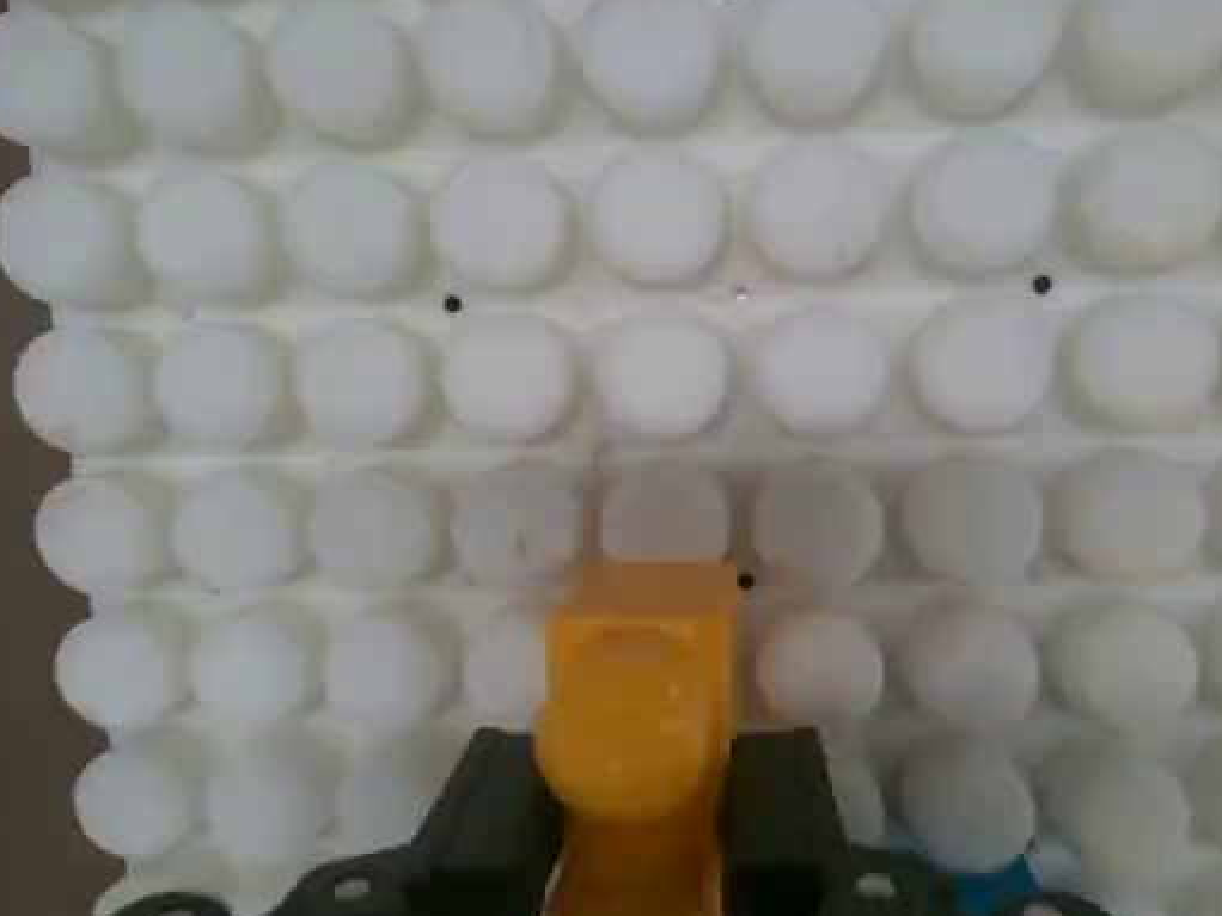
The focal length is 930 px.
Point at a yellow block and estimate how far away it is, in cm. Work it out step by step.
Position in the image: (632, 795)
Edge pixels: (546, 784), (723, 784)
Size in pixels = 723 - 546 = 177 px
True size ≈ 2.5 cm
Distance from the camera = focal length × true size / size in pixels = 930 × 2.5 / 177 = 13.1 cm
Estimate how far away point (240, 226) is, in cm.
18.8
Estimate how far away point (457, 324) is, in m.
0.200
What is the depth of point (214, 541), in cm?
19.9
